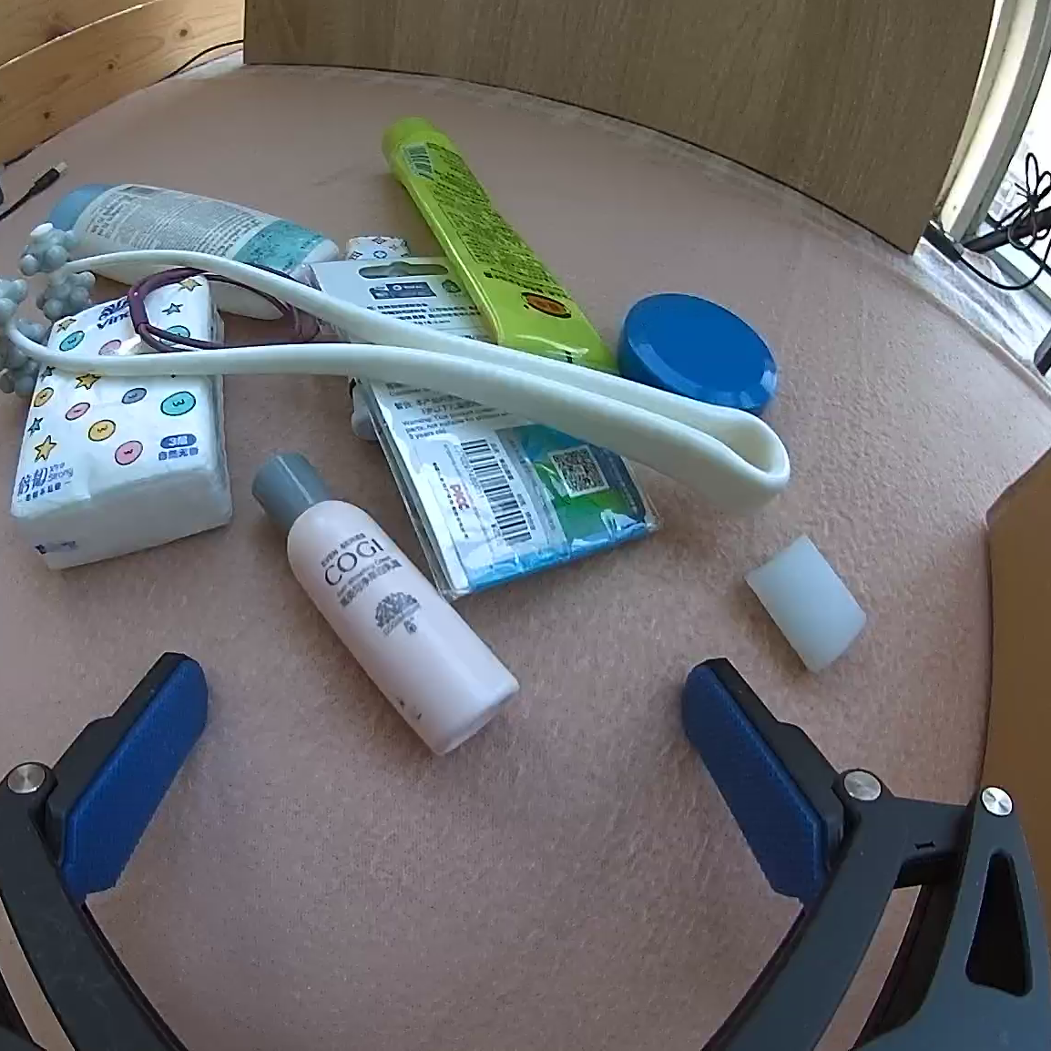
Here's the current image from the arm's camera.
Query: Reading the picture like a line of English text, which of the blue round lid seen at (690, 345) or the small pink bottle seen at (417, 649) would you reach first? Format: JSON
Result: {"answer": "the small pink bottle"}
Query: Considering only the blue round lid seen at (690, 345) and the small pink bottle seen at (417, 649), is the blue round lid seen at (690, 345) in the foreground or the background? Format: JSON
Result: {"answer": "the background"}
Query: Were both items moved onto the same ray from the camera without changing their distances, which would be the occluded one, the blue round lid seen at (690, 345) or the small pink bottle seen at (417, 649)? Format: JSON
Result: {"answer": "the blue round lid"}
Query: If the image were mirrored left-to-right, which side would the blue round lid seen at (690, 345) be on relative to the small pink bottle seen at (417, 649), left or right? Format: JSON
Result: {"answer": "left"}
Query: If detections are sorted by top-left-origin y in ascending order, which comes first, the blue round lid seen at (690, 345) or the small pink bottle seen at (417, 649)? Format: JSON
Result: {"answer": "the blue round lid"}
